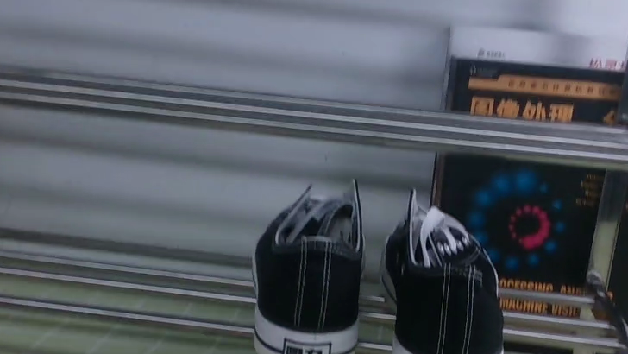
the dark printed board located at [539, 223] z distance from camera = 74.3 cm.
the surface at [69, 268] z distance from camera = 79.2 cm.
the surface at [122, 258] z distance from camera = 86.9 cm.
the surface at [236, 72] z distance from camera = 80.9 cm.
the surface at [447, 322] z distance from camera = 51.0 cm.
